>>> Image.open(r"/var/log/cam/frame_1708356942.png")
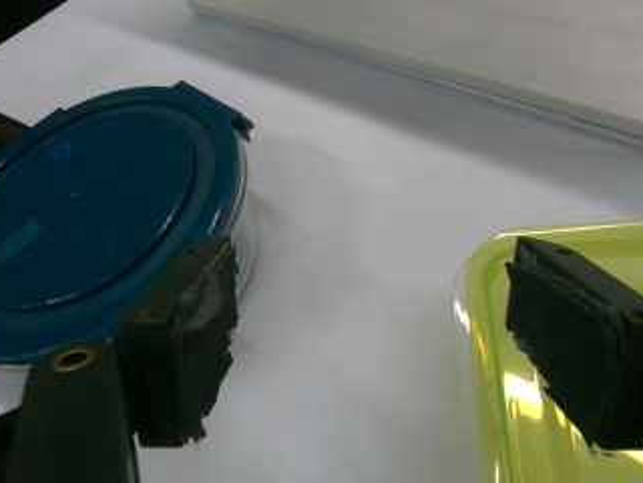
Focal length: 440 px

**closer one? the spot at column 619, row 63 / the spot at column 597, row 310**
the spot at column 597, row 310

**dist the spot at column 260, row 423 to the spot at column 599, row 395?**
about 14.8 cm

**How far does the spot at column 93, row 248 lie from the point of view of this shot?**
about 17.2 cm

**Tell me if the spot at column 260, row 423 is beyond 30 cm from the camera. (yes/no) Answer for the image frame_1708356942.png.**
no

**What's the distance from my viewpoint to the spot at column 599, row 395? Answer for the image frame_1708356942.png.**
about 7.2 cm

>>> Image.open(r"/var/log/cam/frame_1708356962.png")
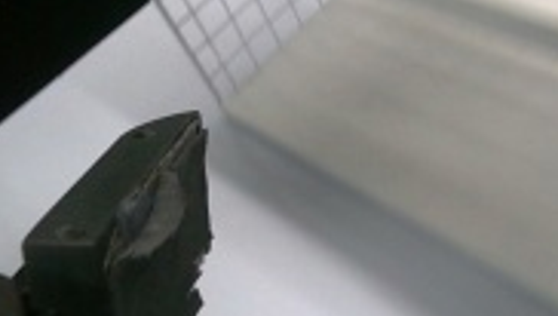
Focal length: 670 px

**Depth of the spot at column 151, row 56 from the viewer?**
about 60.1 cm

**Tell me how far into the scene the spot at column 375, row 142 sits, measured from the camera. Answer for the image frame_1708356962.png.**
about 42.7 cm

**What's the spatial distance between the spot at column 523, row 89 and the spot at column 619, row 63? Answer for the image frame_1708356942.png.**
about 5.4 cm

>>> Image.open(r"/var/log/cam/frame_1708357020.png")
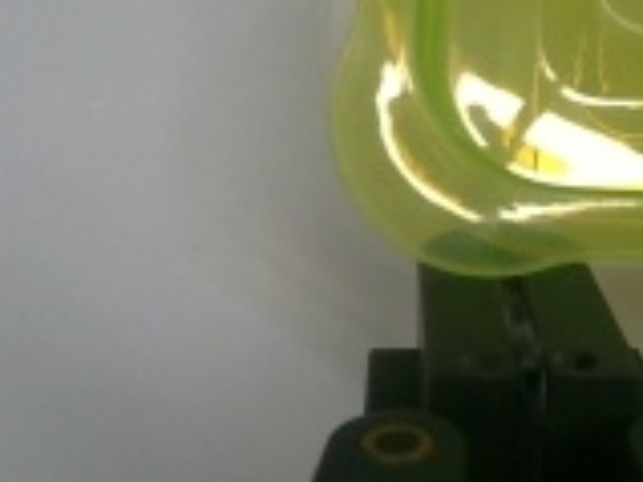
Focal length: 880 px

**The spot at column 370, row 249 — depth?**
about 13.9 cm

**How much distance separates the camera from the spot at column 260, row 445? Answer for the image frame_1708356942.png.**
about 18.4 cm

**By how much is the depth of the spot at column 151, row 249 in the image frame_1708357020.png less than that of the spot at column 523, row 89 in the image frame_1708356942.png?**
9.7 cm

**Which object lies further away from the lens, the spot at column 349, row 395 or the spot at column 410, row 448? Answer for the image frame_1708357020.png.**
the spot at column 349, row 395

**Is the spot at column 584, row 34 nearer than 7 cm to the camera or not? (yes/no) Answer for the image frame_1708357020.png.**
no

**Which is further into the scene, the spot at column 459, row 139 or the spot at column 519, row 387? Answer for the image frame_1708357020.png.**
the spot at column 459, row 139

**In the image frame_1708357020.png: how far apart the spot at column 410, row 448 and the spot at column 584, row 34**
about 8.2 cm

